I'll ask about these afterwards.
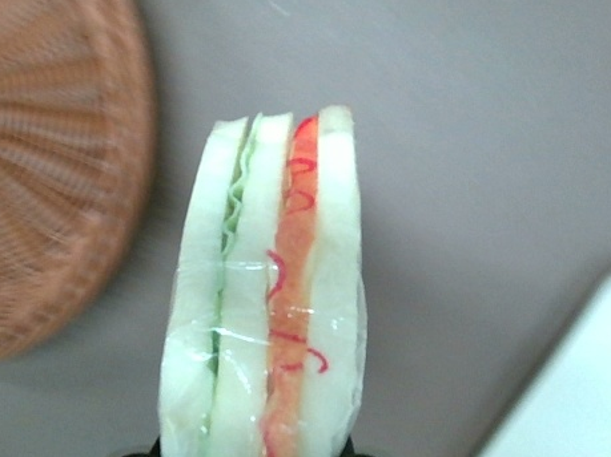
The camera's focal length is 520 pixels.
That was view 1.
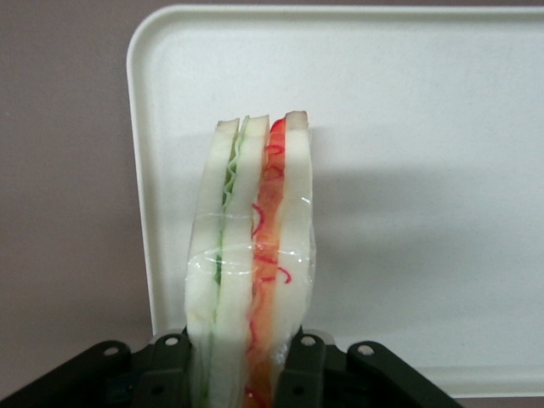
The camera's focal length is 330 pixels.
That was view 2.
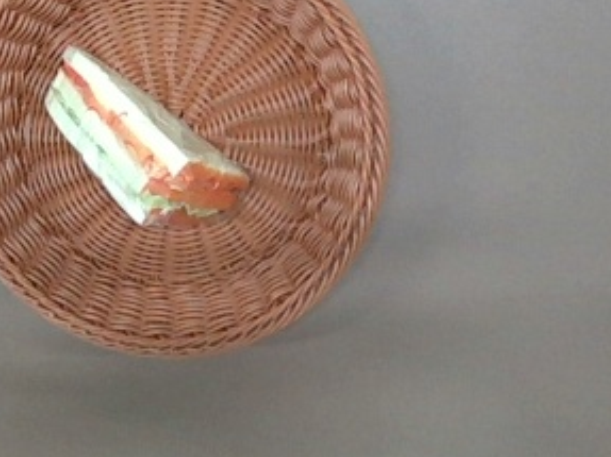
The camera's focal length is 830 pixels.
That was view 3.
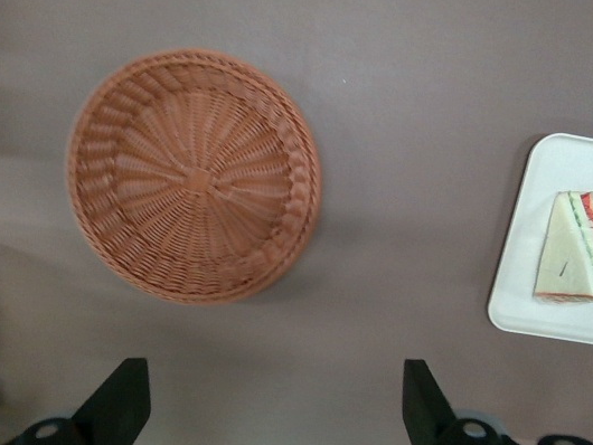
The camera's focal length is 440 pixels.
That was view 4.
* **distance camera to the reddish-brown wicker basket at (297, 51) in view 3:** 56.8 cm
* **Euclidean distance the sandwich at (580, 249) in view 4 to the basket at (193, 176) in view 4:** 46.4 cm
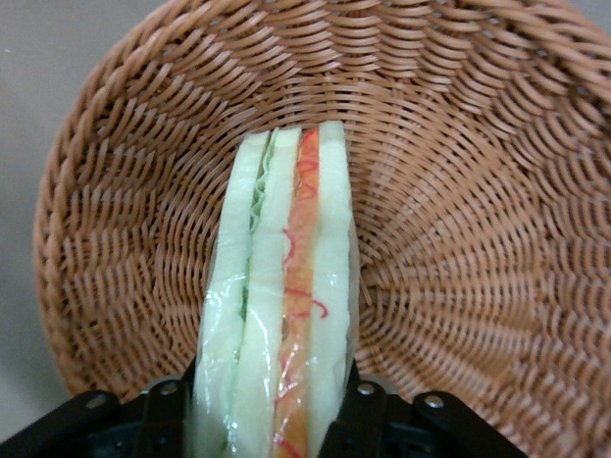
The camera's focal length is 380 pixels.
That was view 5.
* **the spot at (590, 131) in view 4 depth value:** 52.1 cm
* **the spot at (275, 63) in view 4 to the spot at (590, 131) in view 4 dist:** 39.5 cm
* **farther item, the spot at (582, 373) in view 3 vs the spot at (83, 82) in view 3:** the spot at (582, 373) in view 3
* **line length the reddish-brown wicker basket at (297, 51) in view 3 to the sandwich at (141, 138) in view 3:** 14.2 cm
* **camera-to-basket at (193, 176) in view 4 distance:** 54.0 cm
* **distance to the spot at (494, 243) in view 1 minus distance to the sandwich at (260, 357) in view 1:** 19.0 cm
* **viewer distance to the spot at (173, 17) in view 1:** 29.9 cm
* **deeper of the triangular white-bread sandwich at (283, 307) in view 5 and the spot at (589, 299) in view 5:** the spot at (589, 299) in view 5
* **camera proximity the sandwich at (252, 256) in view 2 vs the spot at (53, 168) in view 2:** the sandwich at (252, 256) in view 2
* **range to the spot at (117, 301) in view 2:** 24.0 cm
